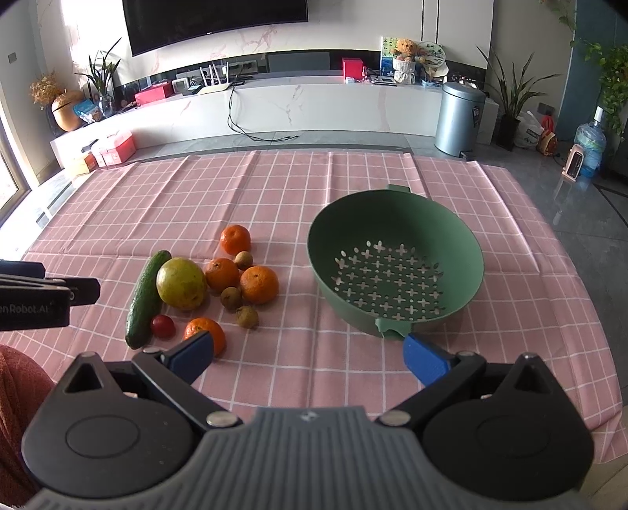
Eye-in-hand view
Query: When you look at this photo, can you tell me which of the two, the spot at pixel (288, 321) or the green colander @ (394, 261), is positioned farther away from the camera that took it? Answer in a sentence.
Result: Of the spot at pixel (288, 321) and the green colander @ (394, 261), the one sitting further away is the green colander @ (394, 261).
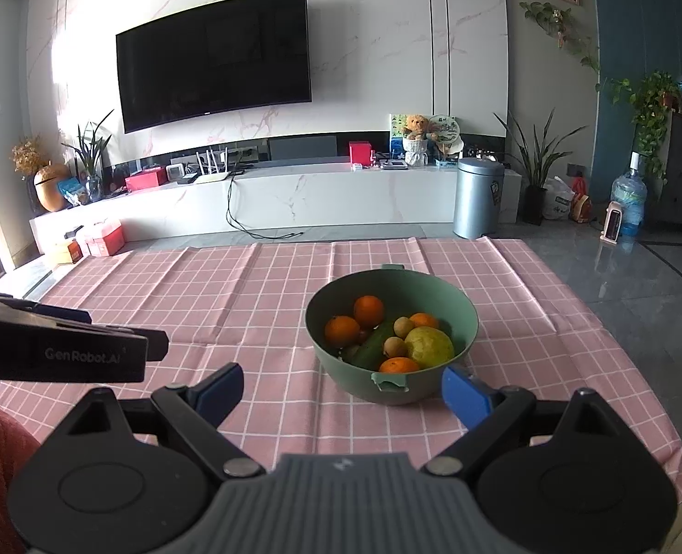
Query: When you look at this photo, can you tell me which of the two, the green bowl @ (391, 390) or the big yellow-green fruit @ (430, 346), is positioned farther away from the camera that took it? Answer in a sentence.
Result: Of the green bowl @ (391, 390) and the big yellow-green fruit @ (430, 346), the one sitting further away is the big yellow-green fruit.
